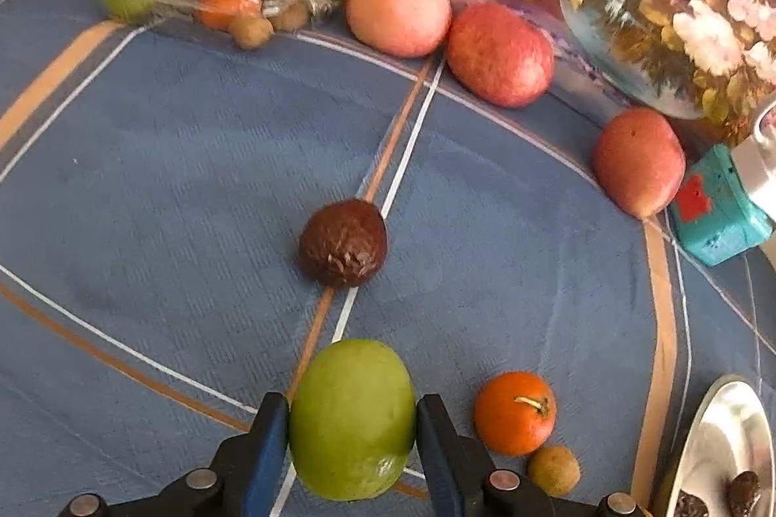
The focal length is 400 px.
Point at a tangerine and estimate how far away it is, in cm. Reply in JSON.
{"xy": [516, 404], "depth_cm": 14.0}
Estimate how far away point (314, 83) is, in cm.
20.5
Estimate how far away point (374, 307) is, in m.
0.168
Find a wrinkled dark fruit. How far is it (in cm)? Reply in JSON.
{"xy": [342, 248], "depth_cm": 14.8}
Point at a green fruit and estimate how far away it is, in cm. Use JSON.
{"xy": [353, 410], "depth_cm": 10.3}
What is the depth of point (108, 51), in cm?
18.7
